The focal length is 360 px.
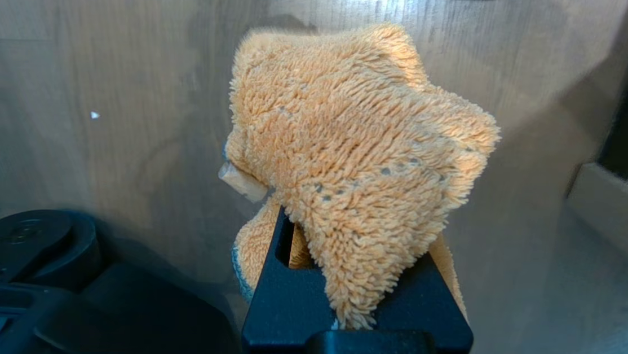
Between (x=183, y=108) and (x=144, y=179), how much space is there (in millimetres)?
115

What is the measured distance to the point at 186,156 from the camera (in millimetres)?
442

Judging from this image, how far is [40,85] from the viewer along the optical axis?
409mm

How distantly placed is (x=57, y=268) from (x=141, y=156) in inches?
6.05

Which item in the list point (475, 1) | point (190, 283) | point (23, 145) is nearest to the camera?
point (475, 1)

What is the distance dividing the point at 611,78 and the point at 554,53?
6.8 centimetres

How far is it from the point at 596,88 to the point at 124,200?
57.0cm

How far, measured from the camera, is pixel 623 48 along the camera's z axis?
36.5 cm

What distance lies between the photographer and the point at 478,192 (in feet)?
1.480

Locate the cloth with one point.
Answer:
(356, 156)

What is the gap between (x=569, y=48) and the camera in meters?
0.367

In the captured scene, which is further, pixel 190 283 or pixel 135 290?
pixel 190 283

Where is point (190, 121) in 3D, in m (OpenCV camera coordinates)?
(-0.145, -0.066, 0.421)

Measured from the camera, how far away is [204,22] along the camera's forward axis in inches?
14.59

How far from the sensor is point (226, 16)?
367 mm

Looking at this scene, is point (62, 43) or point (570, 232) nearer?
point (62, 43)

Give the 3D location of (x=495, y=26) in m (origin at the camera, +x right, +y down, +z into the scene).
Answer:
(0.181, -0.150, 0.362)

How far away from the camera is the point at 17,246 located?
0.397 m
